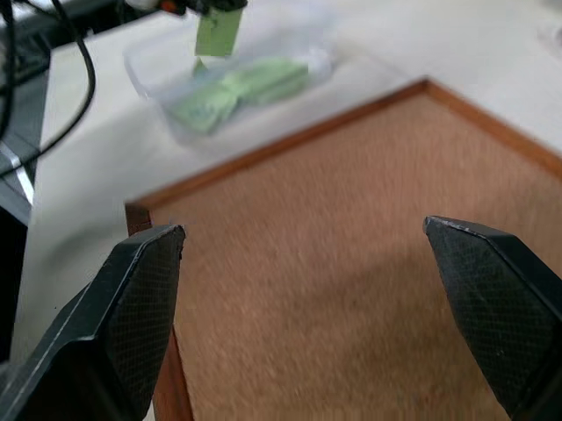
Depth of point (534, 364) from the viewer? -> Around 6.1 cm.
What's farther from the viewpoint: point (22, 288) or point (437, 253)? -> Point (22, 288) is the more distant one.
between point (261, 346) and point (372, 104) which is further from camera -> Point (372, 104) is farther.
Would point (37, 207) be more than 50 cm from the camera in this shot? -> nope
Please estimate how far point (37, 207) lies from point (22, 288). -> About 10.1 cm, straight-line.
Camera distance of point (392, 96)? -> It's 31.6 cm away.
